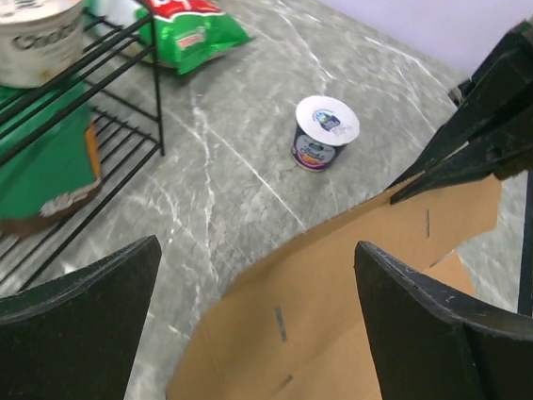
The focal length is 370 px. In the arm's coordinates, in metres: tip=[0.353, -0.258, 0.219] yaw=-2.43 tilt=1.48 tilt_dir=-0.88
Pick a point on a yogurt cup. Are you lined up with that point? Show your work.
Yogurt cup: pixel (326, 123)
Where the gripper would land, going straight down: (220, 355)
Offset right in the image ~ 0.091 m
Offset up in the image ~ 0.231 m
Image right, in the arm's axes = (cos(yaw), sin(yaw)) = (cos(-2.43), sin(-2.43)) = (-0.757, -0.653)
Image up, in the arm's axes = (-sin(yaw), cos(yaw)) = (0.653, -0.757)
Move = offset right * image right + offset up * image up = 0.091 * (-0.757, -0.653) + 0.231 * (0.653, -0.757) = (0.082, -0.234) m
New position = tip + move = (0.353, -0.258) + (0.082, -0.234) = (0.435, -0.492) m
Distance to move = sqrt(0.082**2 + (-0.234)**2) = 0.248 m
Lined up (within 0.02 m)? 0.248 >= 0.02, so no
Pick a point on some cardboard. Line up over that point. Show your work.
Cardboard: pixel (312, 384)
Where the gripper would land, going straight down: (220, 355)
Offset right in the image ~ 0.072 m
Offset up in the image ~ -0.024 m
Image right, in the arm's axes = (cos(yaw), sin(yaw)) = (cos(-2.43), sin(-2.43)) = (-0.757, -0.653)
Image up, in the arm's axes = (-sin(yaw), cos(yaw)) = (0.653, -0.757)
Move = offset right * image right + offset up * image up = 0.072 * (-0.757, -0.653) + (-0.024) * (0.653, -0.757) = (-0.070, -0.029) m
New position = tip + move = (0.353, -0.258) + (-0.070, -0.029) = (0.283, -0.287) m
Distance to move = sqrt((-0.070)**2 + (-0.029)**2) = 0.076 m
Lined up already (within 0.02 m)? 0.076 >= 0.02, so no
